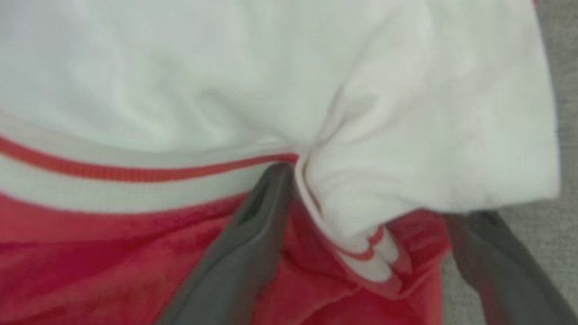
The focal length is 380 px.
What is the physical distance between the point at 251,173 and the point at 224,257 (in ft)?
0.107

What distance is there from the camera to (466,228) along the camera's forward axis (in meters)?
0.076

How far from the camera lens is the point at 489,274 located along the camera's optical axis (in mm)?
68

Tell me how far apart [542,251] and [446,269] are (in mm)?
26

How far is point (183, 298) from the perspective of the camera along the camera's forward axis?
0.228 feet

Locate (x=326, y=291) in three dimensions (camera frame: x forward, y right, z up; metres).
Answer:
(0.102, 0.010, -0.035)

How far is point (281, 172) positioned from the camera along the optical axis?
0.097m

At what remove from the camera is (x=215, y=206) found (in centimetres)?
10.6

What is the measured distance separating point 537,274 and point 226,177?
7.6 cm

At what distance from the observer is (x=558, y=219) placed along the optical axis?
87mm

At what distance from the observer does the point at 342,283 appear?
0.102 m

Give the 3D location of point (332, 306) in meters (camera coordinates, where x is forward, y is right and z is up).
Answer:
(0.105, 0.012, -0.040)

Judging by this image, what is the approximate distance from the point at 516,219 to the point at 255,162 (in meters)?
0.071

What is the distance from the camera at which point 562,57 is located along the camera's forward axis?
75 mm

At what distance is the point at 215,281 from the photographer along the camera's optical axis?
72mm

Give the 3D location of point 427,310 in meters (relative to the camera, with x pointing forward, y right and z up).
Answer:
(0.101, 0.039, -0.042)
